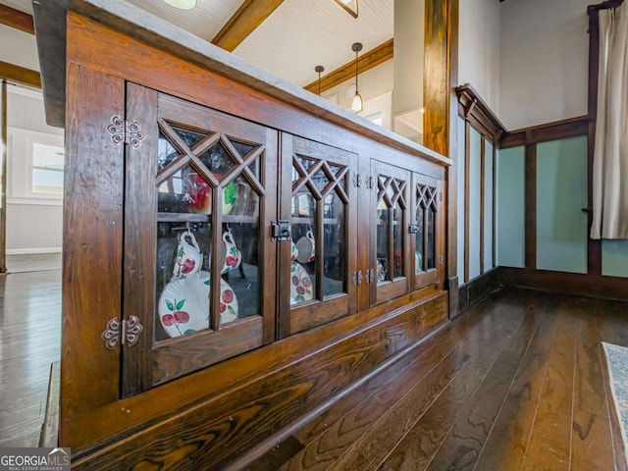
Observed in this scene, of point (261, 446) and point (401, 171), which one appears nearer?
point (261, 446)

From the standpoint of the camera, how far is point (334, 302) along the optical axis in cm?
107

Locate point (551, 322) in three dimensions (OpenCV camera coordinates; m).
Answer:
(1.65, 0.60, 1.92)

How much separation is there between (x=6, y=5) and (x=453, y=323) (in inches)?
220

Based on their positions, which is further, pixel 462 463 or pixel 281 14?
pixel 281 14

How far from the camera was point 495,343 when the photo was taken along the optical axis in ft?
5.18

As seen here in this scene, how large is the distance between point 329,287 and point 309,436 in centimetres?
48

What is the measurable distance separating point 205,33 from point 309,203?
389cm

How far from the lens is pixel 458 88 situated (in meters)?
2.02

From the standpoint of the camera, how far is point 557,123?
2.76 metres

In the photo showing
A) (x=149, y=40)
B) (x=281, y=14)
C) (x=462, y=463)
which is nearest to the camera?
(x=149, y=40)

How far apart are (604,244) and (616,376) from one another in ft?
6.63

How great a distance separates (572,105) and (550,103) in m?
0.18

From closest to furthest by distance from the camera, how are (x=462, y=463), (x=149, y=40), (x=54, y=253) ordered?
(x=149, y=40)
(x=462, y=463)
(x=54, y=253)

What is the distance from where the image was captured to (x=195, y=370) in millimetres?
692

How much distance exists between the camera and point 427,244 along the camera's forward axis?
1.72 meters

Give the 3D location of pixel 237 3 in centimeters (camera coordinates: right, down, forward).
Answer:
(-84, -256, 306)

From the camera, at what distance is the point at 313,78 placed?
15.6 feet

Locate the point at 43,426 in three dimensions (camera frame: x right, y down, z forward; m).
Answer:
(-0.85, 0.60, 0.87)

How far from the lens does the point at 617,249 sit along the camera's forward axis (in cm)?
253

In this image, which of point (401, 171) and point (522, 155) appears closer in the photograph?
point (401, 171)

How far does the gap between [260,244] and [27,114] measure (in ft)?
21.9

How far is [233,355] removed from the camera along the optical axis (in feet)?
2.51
